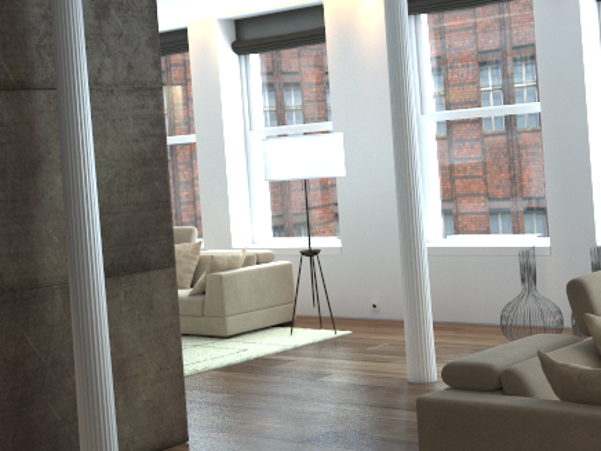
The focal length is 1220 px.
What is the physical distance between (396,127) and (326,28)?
11.3ft

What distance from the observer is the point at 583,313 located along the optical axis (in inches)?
220

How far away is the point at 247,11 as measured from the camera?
1204cm

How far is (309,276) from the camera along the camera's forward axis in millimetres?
11873

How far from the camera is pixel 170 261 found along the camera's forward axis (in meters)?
6.84

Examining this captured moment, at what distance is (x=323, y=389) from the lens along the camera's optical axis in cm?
827

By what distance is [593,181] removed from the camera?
1007 centimetres

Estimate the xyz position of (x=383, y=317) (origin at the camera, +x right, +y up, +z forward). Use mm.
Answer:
(748, -840, 11390)

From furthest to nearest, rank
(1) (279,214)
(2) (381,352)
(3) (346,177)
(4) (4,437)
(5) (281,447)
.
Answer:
(1) (279,214)
(3) (346,177)
(2) (381,352)
(5) (281,447)
(4) (4,437)

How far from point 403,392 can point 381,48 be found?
161 inches

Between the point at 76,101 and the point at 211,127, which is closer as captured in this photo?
the point at 76,101

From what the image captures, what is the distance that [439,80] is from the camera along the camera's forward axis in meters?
11.2

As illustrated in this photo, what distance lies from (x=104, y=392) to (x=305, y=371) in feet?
10.3

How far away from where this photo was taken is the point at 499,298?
10.7 m

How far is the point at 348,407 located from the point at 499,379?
2782 mm

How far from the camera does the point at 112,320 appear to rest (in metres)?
6.48

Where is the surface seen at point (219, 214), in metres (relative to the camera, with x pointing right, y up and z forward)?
(-0.83, 0.11, 12.50)

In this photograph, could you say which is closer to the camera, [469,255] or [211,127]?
[469,255]

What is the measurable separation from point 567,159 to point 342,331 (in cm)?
235

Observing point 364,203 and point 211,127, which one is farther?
point 211,127

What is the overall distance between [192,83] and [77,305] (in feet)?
22.5

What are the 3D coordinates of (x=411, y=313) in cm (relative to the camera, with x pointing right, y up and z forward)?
(73, -58, 832)

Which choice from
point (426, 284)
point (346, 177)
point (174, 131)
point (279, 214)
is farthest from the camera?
point (174, 131)
